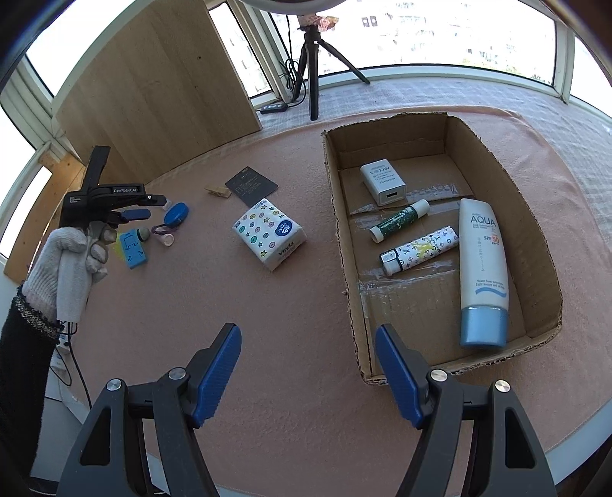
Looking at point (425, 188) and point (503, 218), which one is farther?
point (425, 188)

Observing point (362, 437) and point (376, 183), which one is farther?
point (376, 183)

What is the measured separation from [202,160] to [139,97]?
234mm

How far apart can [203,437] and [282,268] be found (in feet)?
0.707

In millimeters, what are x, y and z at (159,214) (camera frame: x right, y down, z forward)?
(-296, -102, 400)

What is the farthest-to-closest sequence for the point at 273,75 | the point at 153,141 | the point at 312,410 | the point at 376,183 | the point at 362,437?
the point at 153,141 → the point at 273,75 → the point at 376,183 → the point at 312,410 → the point at 362,437

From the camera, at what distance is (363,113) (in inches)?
13.45

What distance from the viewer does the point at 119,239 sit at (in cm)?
33.9

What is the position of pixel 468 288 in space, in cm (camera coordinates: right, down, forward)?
(12.7, 1.8, 15.4)

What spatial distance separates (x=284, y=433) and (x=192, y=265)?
24.3 cm

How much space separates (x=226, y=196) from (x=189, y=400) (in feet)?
1.076

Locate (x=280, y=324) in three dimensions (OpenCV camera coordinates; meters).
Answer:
(-0.026, 0.058, 0.227)

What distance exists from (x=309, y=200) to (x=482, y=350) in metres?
0.251

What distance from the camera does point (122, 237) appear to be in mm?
342

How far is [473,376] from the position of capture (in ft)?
0.488

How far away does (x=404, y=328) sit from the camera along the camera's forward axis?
7.23 inches

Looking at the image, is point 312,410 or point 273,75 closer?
point 312,410

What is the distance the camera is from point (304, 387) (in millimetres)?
192

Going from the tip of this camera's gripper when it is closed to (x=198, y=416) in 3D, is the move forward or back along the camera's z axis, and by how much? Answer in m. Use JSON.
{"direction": "back", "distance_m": 0.070}

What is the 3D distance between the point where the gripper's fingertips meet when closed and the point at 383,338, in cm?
4.4

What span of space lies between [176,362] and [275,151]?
350 mm

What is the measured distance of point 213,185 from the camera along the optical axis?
353 mm

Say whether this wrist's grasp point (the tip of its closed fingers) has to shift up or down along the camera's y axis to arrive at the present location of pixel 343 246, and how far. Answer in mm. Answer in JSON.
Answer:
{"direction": "up", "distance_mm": 51}

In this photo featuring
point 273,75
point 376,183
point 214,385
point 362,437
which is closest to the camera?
point 214,385

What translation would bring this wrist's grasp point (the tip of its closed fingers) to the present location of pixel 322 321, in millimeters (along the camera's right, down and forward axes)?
(13, 16, 86)

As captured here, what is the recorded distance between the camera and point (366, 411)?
0.167 meters

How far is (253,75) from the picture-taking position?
1.403ft
